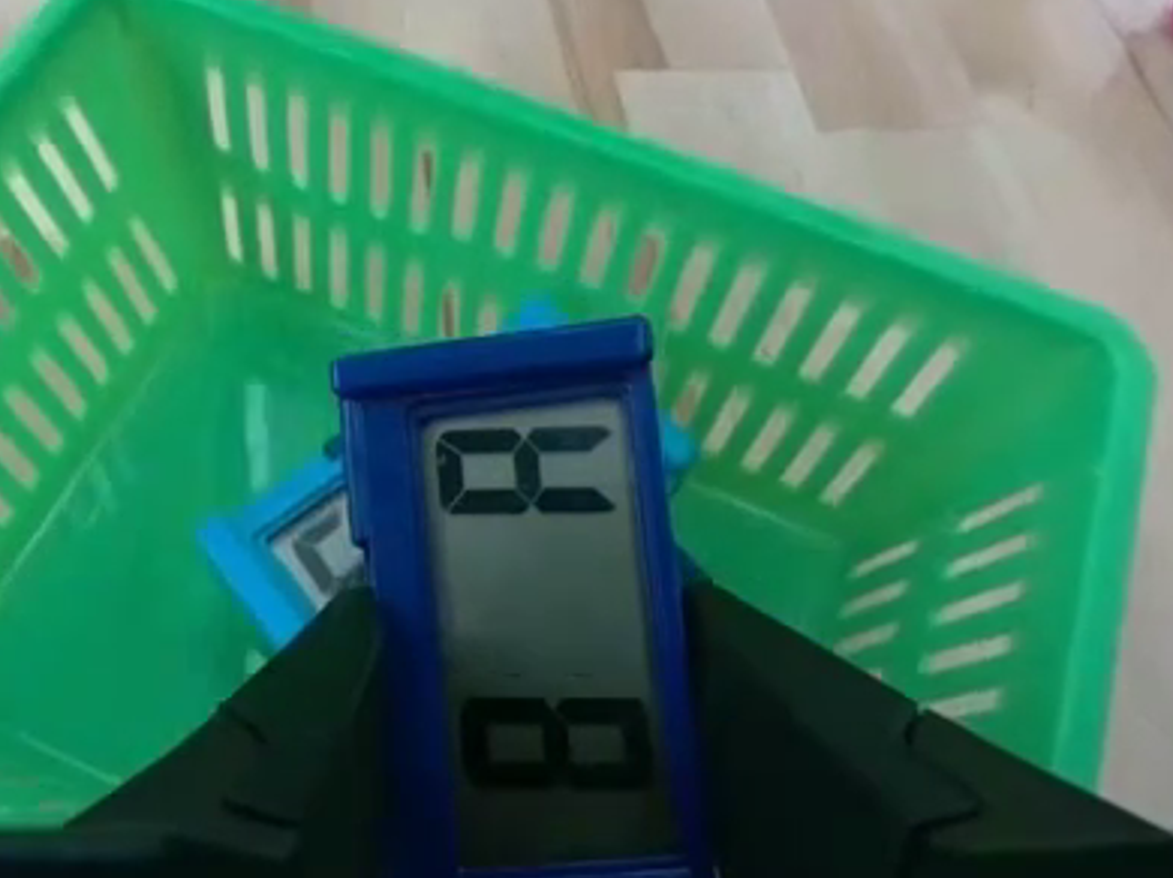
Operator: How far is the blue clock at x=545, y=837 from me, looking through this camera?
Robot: 9 centimetres.
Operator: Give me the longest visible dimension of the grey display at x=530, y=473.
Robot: 4 centimetres.
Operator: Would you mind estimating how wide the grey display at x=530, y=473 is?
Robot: 2 centimetres.
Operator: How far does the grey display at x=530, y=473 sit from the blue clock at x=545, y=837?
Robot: 3 centimetres.
